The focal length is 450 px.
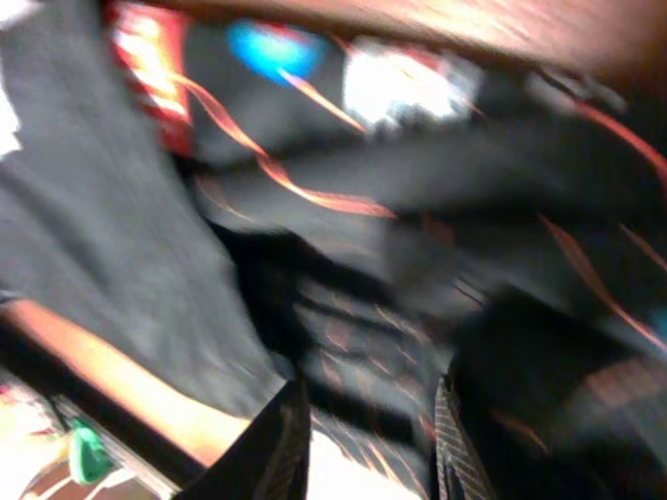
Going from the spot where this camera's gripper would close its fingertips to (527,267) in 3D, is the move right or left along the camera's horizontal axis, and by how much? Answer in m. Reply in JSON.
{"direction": "right", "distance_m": 0.031}

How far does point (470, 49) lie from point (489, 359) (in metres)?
0.066

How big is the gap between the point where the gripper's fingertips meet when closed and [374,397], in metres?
0.056

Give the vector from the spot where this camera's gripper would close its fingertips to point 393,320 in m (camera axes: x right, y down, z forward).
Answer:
(0.009, -0.016, 0.024)

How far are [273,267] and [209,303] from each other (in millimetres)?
24

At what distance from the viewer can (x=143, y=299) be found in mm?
155

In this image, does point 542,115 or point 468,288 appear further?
point 468,288

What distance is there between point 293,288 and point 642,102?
0.099 meters

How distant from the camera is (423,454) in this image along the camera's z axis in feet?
0.495

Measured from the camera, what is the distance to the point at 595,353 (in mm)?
88

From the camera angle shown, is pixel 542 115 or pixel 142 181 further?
pixel 142 181

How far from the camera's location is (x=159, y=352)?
0.544ft

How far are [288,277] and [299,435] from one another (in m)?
0.059

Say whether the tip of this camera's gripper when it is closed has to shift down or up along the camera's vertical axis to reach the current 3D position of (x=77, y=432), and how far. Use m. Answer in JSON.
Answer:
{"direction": "down", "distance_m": 0.112}

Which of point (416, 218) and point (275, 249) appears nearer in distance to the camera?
point (416, 218)

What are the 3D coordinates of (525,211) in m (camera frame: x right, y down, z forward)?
(0.036, -0.007, 0.082)

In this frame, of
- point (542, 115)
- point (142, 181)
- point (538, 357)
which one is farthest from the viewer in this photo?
point (142, 181)

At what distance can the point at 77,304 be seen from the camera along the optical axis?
185 mm

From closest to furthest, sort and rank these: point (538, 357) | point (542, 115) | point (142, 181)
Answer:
point (542, 115) → point (538, 357) → point (142, 181)

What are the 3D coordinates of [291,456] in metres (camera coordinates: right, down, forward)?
(-0.007, 0.035, 0.077)

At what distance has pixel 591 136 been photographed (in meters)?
0.071

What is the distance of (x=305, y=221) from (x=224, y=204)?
0.078 ft

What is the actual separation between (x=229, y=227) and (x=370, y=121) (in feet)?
0.175

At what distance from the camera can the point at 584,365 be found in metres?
0.089

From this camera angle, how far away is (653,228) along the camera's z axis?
0.072m

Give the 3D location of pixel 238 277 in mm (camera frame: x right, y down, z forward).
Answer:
(-28, 8, 139)

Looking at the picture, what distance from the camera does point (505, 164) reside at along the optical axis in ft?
0.258
